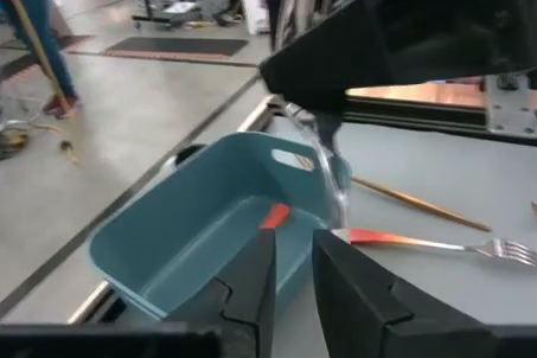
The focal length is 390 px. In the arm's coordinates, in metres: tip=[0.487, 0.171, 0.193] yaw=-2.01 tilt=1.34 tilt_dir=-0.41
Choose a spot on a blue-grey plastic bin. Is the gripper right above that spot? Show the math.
Blue-grey plastic bin: pixel (174, 234)
Going straight down, the gripper lands: below the image
Offset right in the image ≈ -0.106 m
Offset up in the image ≈ 0.189 m
Image right, in the arm's axes = (cos(yaw), sin(yaw)) = (cos(-2.01), sin(-2.01)) = (-0.425, -0.905)
Image up, in the arm's axes = (-sin(yaw), cos(yaw)) = (0.905, -0.425)
Move = offset right × image right + offset up × image up = -0.106 × (-0.425, -0.905) + 0.189 × (0.905, -0.425) = (0.216, 0.016) m
Target = tip + move = (0.487, 0.171) + (0.216, 0.016) = (0.703, 0.187) m
Distance to move = √(0.216² + 0.016²) = 0.217 m
Lined up (within 0.02 m)? 0.217 ≥ 0.02, so no
